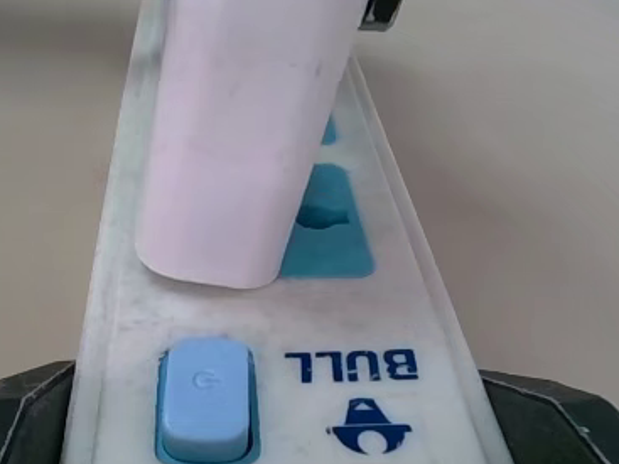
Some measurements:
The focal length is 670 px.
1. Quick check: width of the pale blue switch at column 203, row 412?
Probably around 1.1 centimeters.
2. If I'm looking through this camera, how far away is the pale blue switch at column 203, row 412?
It's about 7.9 centimeters away.
